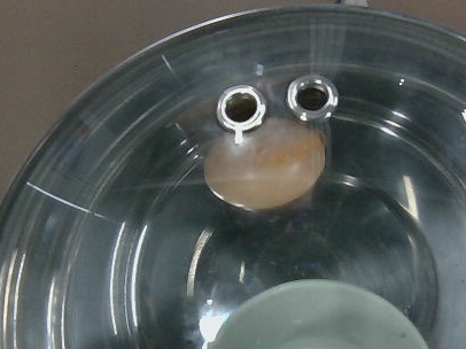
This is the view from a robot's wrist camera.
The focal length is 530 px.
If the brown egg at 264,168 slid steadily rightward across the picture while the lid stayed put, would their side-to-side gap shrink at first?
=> yes
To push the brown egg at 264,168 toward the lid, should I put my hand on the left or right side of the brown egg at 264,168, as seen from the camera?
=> left
